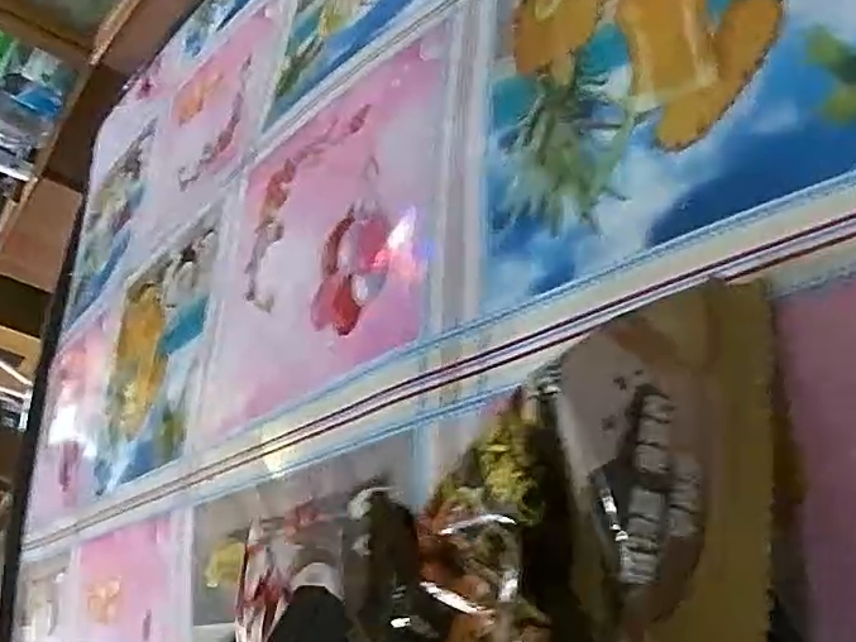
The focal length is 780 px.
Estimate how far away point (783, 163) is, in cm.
14.4
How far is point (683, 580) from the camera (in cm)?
10.4
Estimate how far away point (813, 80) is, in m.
0.143
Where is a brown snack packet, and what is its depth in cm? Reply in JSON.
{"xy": [665, 403], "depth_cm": 11.9}
